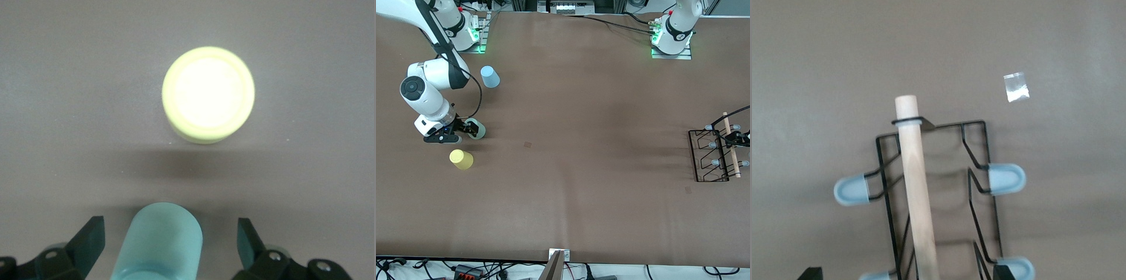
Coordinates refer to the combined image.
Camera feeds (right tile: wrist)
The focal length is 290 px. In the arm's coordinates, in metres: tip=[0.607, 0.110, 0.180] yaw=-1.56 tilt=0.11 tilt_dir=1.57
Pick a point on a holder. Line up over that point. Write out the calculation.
Holder: at (1006, 179)
Spot straight below the gripper: (913, 260)
Gap right in the image ~ 0.062 m
Gap up in the image ~ 0.046 m
Image right, in the arm's axes = (cos(yaw), sin(yaw)) = (cos(-1.56), sin(-1.56)) = (0.011, -1.000)
Image up, in the arm's axes = (-sin(yaw), cos(yaw)) = (1.000, 0.011)
Move = gap right * image right + gap up * image up = 0.062 * (0.011, -1.000) + 0.046 * (1.000, 0.011) = (0.047, -0.061) m
New position = tip + move = (0.607, 0.110) + (0.047, -0.061) = (0.654, 0.049) m
Distance to move = sqrt(0.047**2 + (-0.061)**2) = 0.077 m
Lined up to begin with (within 0.02 m)? 0.077 >= 0.02, so no
